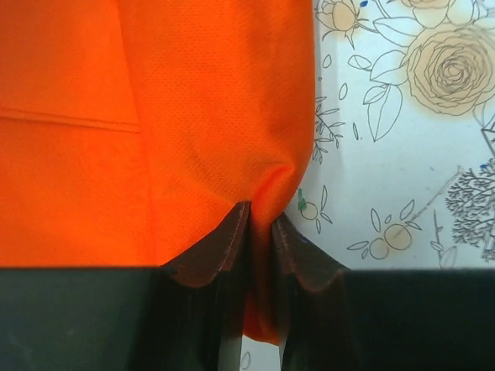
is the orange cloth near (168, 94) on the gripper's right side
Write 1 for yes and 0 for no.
0
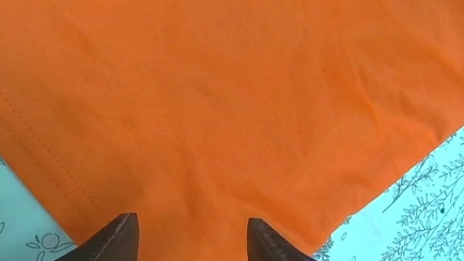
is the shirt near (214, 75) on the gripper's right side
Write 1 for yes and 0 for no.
1
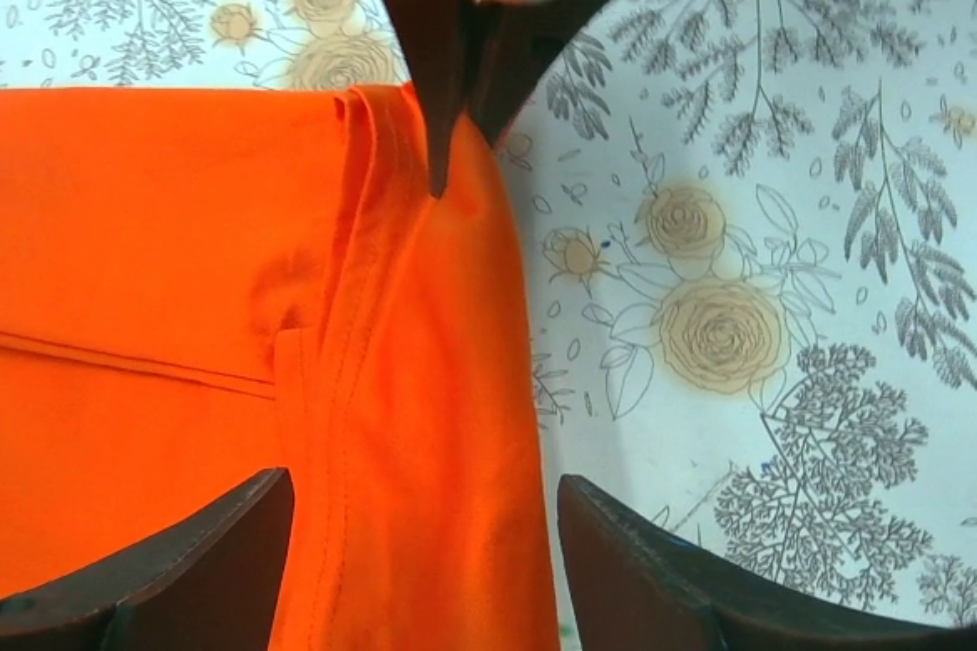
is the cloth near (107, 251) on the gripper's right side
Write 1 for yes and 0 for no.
0
